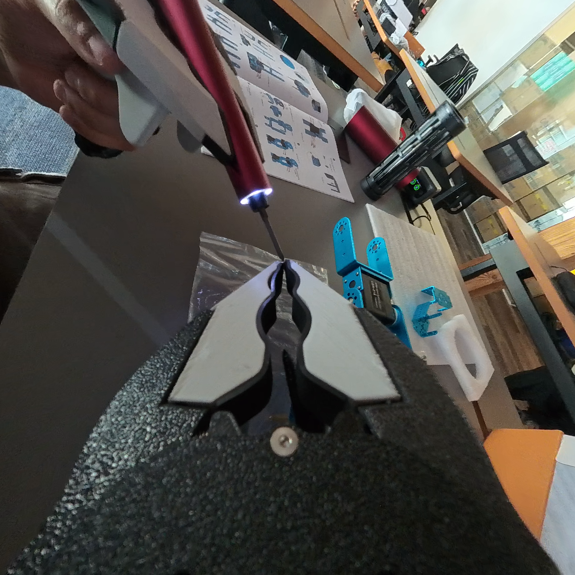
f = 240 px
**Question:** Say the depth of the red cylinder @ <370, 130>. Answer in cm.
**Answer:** 55.0 cm from the camera.

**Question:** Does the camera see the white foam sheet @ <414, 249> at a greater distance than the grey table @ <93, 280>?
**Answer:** yes

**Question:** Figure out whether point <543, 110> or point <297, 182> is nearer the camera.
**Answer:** Point <297, 182> is closer to the camera.

